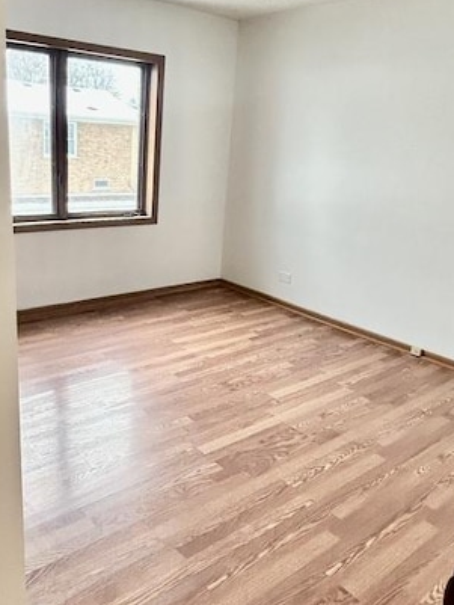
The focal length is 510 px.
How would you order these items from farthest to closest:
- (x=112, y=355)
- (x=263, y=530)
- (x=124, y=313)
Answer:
1. (x=124, y=313)
2. (x=112, y=355)
3. (x=263, y=530)

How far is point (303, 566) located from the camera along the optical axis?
6.21ft

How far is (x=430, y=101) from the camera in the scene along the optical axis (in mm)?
3528

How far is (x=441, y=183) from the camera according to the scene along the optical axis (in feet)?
11.7

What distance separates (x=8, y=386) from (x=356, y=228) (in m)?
3.34

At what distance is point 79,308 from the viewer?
4.21 meters

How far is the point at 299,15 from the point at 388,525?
3760 mm

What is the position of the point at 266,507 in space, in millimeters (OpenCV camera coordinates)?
(147, 842, 2162)

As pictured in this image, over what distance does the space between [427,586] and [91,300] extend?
10.5 ft

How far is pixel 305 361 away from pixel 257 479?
4.63 feet

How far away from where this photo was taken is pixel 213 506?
83.9 inches

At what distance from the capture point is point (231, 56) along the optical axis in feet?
15.1

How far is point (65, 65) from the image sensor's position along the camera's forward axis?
3666 mm

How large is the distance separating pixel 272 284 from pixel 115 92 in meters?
2.16

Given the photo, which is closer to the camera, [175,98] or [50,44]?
[50,44]

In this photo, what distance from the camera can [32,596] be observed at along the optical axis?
5.38 ft

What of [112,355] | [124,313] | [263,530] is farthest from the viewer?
[124,313]

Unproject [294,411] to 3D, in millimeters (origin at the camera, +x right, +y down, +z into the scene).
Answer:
(363, 606, 2958)

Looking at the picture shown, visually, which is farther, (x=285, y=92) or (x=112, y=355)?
(x=285, y=92)

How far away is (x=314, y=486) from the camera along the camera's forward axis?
91.6 inches

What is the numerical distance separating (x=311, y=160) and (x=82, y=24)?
2.06 metres

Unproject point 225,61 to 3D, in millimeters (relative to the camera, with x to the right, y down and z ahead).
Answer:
(-39, -2190, 4569)

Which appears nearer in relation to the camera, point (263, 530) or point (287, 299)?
point (263, 530)
